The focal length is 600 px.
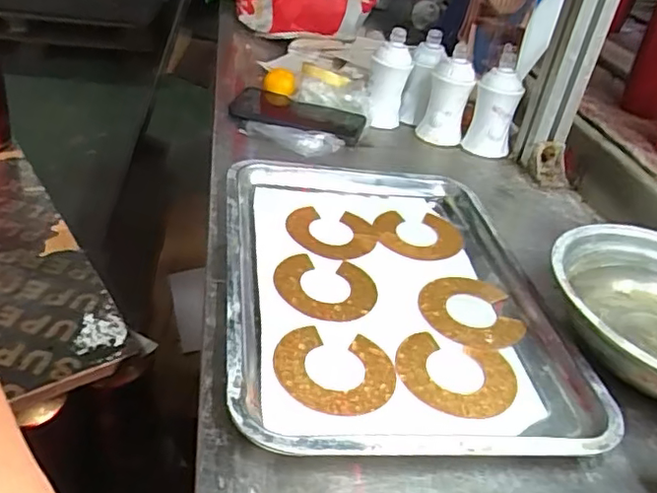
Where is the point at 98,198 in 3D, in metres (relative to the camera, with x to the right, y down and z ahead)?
(-0.813, -0.169, 2.086)

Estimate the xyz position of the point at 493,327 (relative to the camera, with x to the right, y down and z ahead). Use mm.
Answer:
(130, 64, 473)

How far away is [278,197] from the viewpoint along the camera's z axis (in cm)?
58.6

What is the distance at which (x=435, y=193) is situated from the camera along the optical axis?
25.01 inches

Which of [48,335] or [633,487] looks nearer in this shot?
[633,487]

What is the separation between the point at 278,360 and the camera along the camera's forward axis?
16.10 inches

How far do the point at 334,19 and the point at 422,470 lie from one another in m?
0.936

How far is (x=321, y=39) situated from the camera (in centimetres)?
99.5

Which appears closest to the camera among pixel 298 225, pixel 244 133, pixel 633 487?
pixel 633 487

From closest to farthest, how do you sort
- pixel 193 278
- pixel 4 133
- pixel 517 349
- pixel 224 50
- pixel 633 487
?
pixel 633 487 < pixel 517 349 < pixel 4 133 < pixel 224 50 < pixel 193 278

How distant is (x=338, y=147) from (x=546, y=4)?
0.433 metres

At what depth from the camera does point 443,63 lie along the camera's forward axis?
0.759 meters

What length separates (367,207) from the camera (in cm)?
60.3

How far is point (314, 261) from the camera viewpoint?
51.5 cm

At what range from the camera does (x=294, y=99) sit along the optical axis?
0.795m

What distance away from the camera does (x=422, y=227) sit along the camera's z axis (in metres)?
0.588

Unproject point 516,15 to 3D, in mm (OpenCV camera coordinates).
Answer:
(250, -308, 804)

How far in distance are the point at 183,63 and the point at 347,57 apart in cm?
72.9

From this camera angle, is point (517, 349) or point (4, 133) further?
point (4, 133)

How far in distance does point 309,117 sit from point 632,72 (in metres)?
0.504

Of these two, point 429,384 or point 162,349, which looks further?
point 162,349

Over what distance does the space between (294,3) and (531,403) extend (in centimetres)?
88.6

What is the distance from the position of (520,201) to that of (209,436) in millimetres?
492
